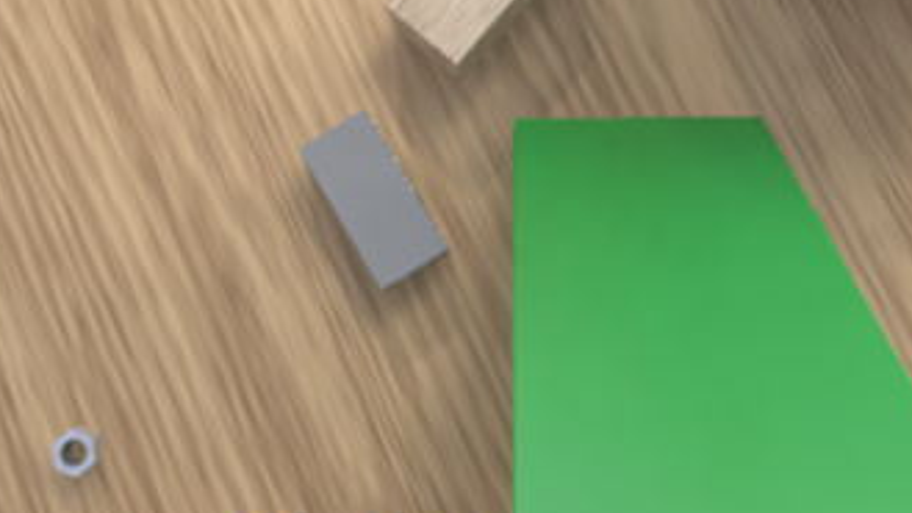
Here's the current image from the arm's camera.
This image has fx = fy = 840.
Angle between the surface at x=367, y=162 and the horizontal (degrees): 0
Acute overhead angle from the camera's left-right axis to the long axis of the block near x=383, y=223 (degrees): 59
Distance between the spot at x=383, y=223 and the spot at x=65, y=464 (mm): 156
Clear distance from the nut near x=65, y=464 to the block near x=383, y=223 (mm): 127
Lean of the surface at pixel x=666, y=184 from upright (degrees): 38
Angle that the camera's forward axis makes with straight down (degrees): 5
